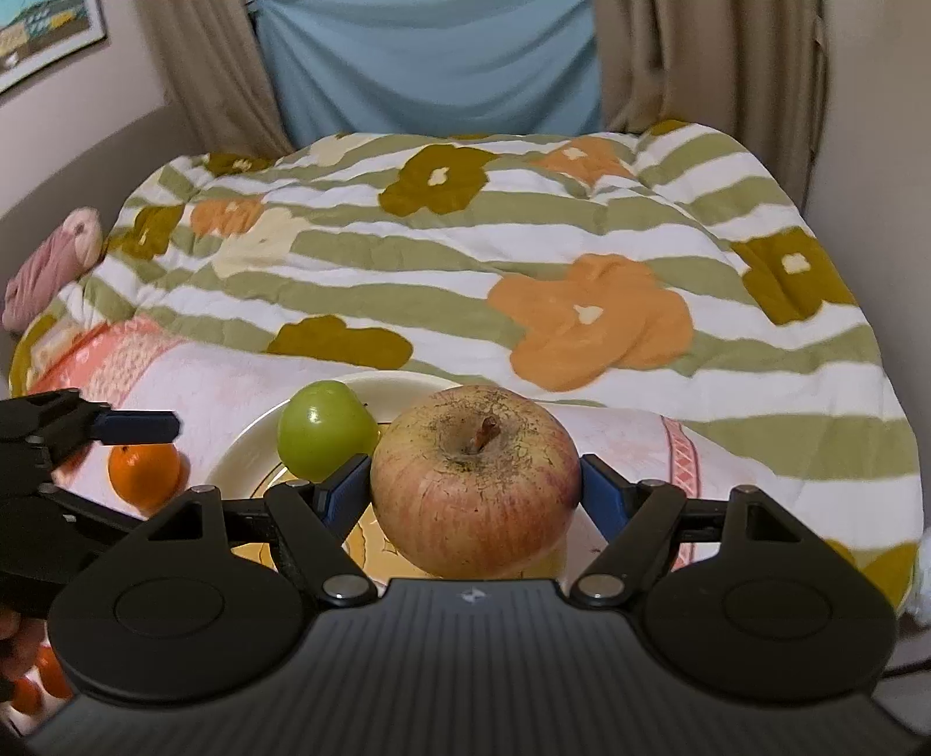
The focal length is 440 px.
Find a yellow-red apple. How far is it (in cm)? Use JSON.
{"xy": [475, 480], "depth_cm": 11.2}
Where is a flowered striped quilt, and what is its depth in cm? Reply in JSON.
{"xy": [466, 262], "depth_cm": 67.6}
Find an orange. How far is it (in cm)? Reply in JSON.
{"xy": [143, 474], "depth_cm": 21.6}
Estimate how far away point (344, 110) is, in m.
1.318
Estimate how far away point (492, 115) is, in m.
1.230
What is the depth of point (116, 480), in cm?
21.4
